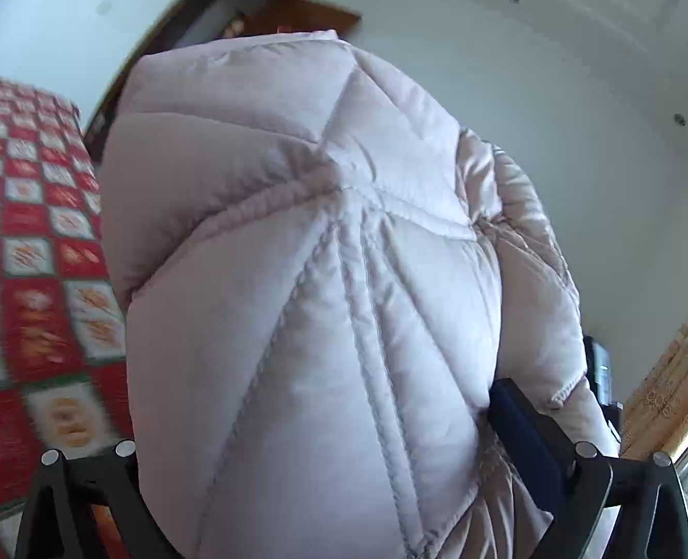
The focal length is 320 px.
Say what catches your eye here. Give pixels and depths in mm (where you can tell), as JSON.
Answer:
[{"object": "pale pink quilted puffer jacket", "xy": [331, 305]}, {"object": "brown door", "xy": [304, 17], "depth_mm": 1765}]

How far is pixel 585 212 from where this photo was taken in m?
1.289

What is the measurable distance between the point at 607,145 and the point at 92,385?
217.1 centimetres

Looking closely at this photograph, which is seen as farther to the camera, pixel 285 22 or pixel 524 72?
pixel 285 22

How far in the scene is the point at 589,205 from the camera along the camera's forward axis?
4.193 feet

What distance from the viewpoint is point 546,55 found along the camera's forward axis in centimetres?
130.5

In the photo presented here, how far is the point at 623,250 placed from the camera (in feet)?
3.918

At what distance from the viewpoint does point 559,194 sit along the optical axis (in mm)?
1345

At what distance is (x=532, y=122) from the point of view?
55.34 inches

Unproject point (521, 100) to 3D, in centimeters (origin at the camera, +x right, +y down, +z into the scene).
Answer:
(102.2, -105.7, 142.7)

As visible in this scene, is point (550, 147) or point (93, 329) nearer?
point (93, 329)

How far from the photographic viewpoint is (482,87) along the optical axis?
152.1cm

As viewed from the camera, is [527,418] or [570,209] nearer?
[527,418]

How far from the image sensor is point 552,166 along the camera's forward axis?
1.362 metres

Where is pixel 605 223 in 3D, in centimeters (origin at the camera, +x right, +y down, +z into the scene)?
(137.9, -31.1, 123.7)

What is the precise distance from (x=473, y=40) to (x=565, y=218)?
1.307m

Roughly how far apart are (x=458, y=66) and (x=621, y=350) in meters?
1.918

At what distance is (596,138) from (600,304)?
932mm
